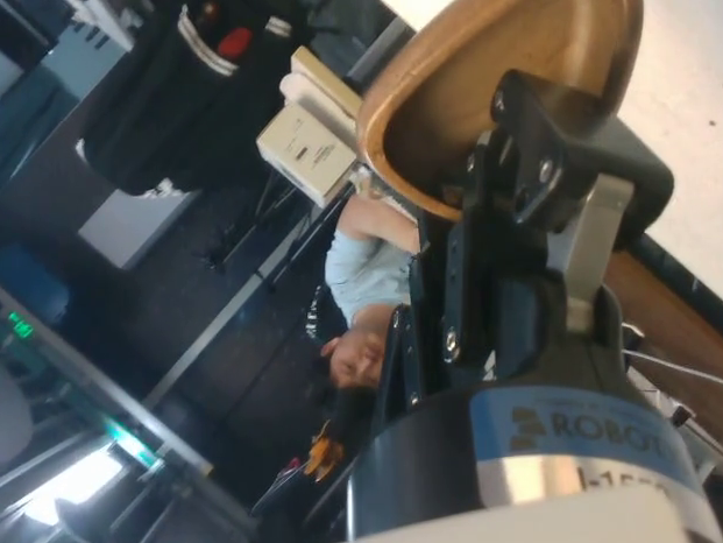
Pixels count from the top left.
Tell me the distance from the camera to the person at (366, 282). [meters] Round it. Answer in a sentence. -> It's 1.8 meters away.
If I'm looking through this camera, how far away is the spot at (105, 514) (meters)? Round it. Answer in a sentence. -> Its depth is about 3.2 meters.
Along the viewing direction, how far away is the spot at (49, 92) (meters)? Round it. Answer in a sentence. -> It's 4.8 meters away.
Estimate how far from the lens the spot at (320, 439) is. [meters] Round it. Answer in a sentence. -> The camera is 2.8 meters from the spot at (320, 439).
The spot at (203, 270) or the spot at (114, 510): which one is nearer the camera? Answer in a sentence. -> The spot at (114, 510) is closest.
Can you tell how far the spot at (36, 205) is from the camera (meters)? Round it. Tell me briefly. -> Somewhere near 4.6 meters.
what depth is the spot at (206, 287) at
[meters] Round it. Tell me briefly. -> Maybe 4.4 meters.
